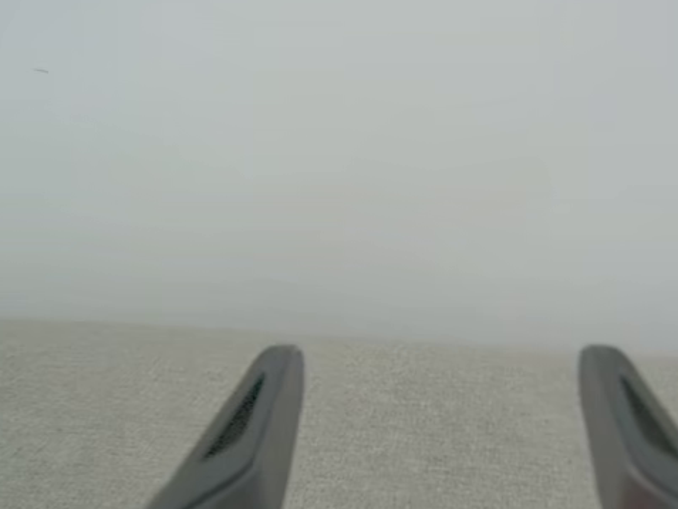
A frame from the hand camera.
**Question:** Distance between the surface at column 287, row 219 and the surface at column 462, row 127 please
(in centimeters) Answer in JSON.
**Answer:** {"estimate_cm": 17.7}

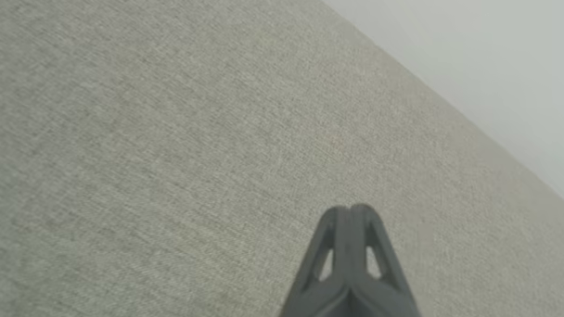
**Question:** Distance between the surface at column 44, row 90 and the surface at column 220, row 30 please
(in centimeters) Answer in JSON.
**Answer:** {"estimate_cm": 11.6}

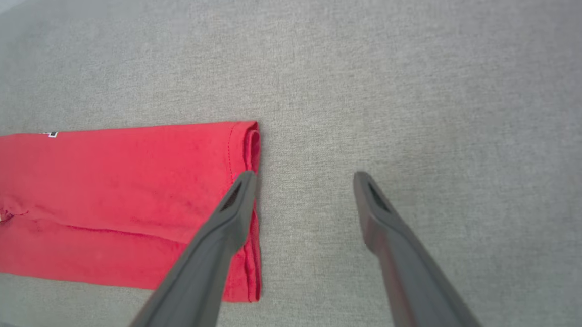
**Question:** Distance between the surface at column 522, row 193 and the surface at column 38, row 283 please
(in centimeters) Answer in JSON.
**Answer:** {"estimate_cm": 43.9}

